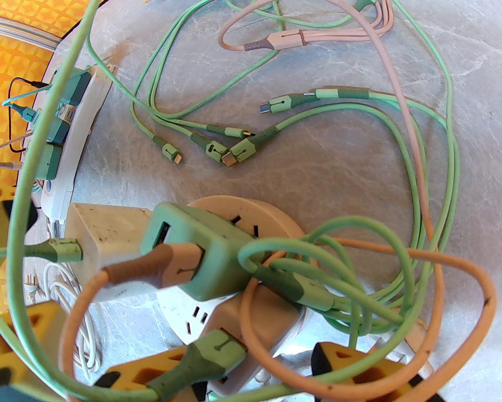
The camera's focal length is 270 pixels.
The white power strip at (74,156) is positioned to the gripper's left.
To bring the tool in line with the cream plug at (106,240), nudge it left.
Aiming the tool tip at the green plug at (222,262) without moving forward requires one centimetre to the left and three centimetres up.
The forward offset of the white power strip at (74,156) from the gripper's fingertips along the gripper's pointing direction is nineteen centimetres.
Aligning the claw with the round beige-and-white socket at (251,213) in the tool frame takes zero centimetres to the left and two centimetres up.
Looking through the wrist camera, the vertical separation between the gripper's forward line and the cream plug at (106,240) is three centimetres up.
